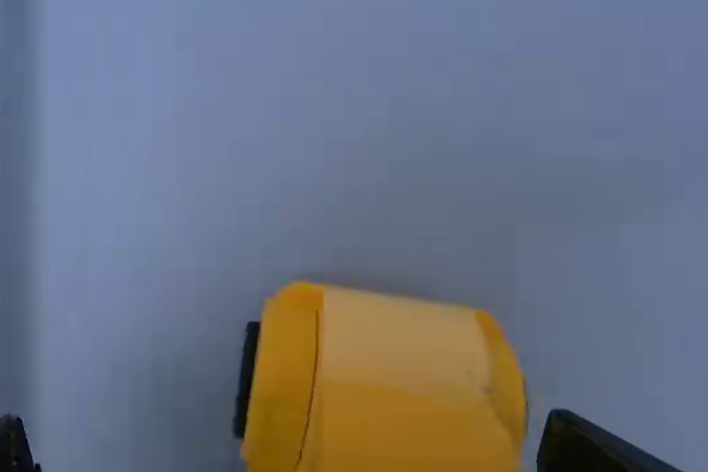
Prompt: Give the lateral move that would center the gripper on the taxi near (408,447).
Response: Around 0.019 m to the right.

